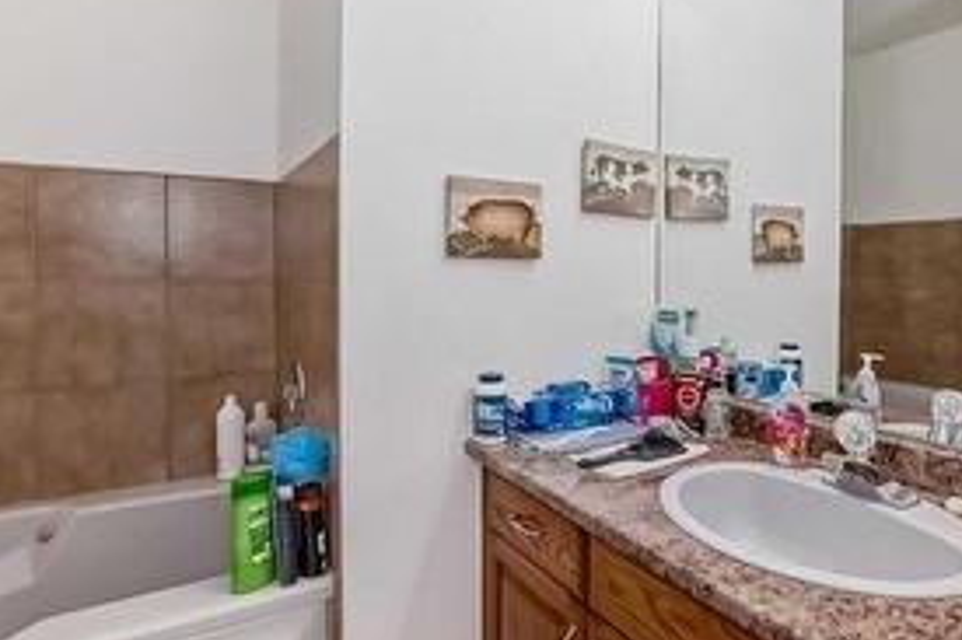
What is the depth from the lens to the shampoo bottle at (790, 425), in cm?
126.8
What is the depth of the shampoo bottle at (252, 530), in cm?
131.8
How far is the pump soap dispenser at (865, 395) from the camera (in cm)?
126.4
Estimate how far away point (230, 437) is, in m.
1.84
